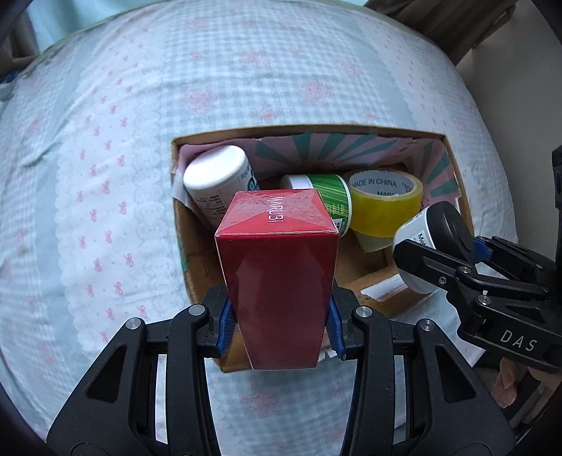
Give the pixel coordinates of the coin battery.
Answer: The camera can't see the coin battery from here.
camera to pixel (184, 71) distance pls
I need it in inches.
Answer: 9.7 inches
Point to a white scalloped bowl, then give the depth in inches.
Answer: I don't see a white scalloped bowl.
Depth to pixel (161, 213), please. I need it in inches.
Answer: 8.8 inches
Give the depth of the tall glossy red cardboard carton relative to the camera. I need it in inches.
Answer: 3.2 inches
